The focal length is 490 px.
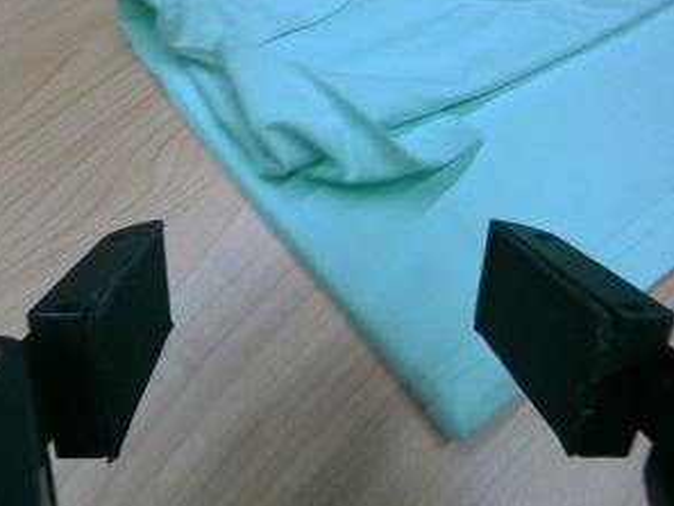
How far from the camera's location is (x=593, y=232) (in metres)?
0.164

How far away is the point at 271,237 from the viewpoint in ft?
0.511

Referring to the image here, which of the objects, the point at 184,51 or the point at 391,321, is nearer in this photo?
the point at 391,321

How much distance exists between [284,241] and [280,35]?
3.90 inches

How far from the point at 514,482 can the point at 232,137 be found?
0.137 meters

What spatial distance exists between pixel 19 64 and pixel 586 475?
0.241 meters

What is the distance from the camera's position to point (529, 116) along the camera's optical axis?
0.187 meters

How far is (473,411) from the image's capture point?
13.4cm

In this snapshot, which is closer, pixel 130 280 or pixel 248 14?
pixel 130 280

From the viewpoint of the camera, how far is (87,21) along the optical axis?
7.95 inches

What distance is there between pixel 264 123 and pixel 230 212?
3.6cm

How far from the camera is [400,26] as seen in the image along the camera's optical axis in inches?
8.21

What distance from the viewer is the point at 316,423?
130mm

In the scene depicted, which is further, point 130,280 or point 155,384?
point 155,384

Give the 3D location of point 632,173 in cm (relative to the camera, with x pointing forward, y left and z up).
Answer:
(17.7, -9.9, 2.7)

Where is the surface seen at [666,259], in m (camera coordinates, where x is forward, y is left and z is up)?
(0.161, -0.100, -0.002)

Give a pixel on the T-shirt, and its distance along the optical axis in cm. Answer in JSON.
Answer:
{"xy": [396, 171], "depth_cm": 16.9}

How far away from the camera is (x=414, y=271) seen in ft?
0.502
